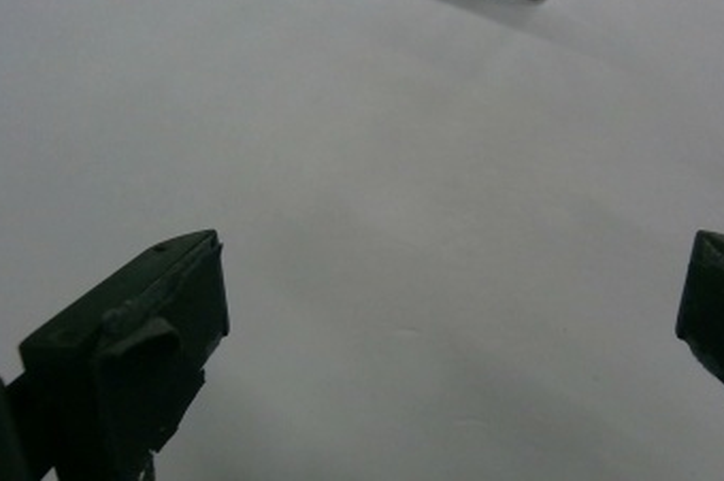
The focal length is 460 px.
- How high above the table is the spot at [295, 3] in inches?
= 0.0
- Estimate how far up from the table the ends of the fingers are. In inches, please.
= 2.4
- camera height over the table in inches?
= 6.6
